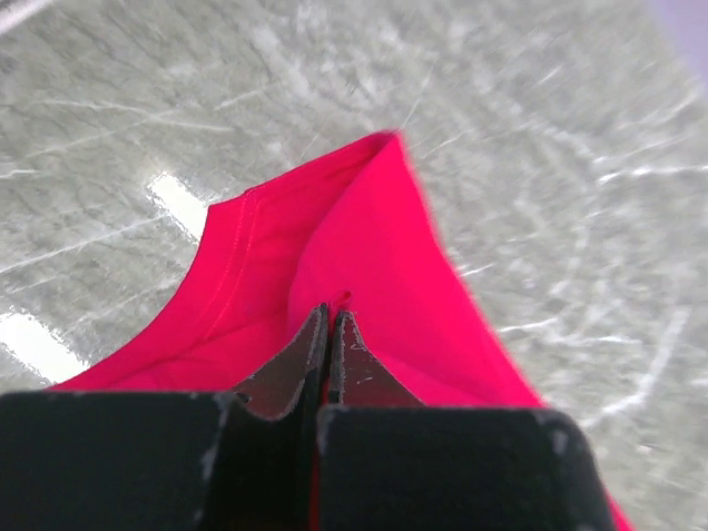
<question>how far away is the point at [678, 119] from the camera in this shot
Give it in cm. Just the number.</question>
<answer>38.9</answer>
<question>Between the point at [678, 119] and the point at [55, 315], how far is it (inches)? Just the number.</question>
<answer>19.7</answer>
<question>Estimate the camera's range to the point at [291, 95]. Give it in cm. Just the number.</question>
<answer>26.9</answer>
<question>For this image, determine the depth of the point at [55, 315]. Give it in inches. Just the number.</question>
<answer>8.7</answer>
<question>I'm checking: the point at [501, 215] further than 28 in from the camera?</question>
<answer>No.</answer>
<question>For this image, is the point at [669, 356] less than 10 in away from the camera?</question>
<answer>No.</answer>
